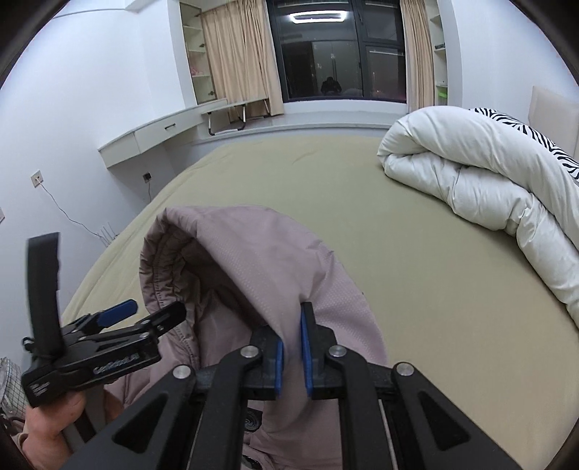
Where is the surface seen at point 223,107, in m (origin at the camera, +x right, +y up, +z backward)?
(-0.592, 1.301, -1.650)

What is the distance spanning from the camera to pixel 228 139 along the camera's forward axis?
1.66 m

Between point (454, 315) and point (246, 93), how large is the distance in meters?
2.48

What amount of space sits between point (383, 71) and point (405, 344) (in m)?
2.66

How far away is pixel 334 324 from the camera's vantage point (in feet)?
0.43

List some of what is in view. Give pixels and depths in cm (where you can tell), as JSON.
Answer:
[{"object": "rolled white duvet", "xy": [470, 180], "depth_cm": 36.4}, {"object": "beige bed sheet", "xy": [416, 289], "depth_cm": 30.1}, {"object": "white wall desk", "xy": [152, 139], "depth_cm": 113.2}, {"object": "dark window", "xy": [340, 54]}]

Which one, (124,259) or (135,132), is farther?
(135,132)

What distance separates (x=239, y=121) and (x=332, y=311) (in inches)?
95.61

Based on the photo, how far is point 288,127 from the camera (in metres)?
1.56

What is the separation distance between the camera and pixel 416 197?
1.624 feet

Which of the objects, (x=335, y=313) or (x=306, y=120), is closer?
(x=335, y=313)

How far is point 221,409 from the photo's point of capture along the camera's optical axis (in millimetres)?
51

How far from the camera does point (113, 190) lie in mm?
1294

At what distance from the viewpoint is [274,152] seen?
2.752 ft

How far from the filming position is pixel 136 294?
0.35 m

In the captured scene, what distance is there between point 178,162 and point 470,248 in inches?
89.63

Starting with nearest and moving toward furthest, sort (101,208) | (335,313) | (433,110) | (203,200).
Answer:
1. (335,313)
2. (433,110)
3. (203,200)
4. (101,208)

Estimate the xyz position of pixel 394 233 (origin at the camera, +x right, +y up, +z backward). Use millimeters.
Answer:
(211, 32, -403)
